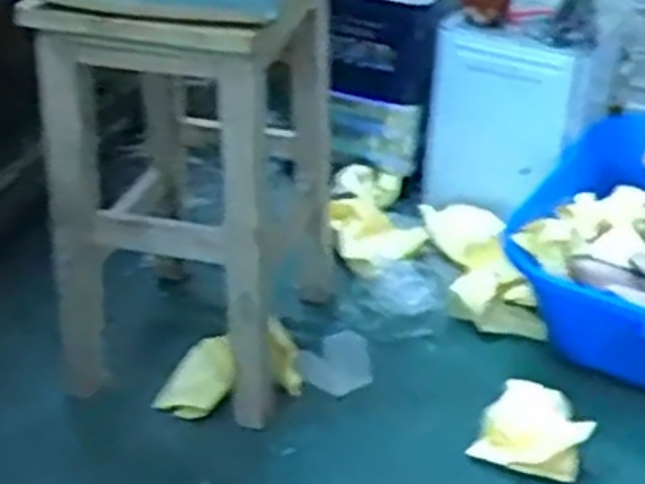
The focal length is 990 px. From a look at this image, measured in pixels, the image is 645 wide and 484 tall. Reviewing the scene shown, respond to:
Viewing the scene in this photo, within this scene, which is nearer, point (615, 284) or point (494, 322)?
point (615, 284)

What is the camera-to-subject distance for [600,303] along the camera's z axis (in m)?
1.181

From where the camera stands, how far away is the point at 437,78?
1518mm

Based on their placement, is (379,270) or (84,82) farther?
(379,270)

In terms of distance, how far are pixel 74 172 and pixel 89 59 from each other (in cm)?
17.4

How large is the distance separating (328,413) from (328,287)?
26.8 cm

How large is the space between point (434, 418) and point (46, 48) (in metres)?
0.629

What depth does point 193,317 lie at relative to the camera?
4.482 ft

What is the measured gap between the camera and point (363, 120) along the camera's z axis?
1.665 m

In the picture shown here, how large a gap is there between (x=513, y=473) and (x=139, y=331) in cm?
51.0

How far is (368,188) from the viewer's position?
161.2cm

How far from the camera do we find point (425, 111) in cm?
164.1

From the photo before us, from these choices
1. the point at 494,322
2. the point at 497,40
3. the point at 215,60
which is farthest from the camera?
the point at 497,40

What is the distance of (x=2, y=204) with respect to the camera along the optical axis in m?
1.437

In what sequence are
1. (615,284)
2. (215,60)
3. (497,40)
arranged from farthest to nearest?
(497,40) > (615,284) > (215,60)

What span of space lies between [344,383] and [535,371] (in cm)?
25.0

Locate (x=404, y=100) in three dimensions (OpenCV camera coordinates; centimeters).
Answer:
(13.2, -22.8, 159.2)

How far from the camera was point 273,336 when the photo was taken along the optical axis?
125.0cm

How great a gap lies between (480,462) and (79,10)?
0.667m

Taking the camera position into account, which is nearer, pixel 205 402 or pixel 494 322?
pixel 205 402

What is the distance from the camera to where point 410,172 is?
1706 millimetres

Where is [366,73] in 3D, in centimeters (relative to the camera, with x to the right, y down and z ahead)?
(7.2, -27.6, 162.1)

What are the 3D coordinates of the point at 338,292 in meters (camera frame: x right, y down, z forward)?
(0.023, 0.073, 1.437)
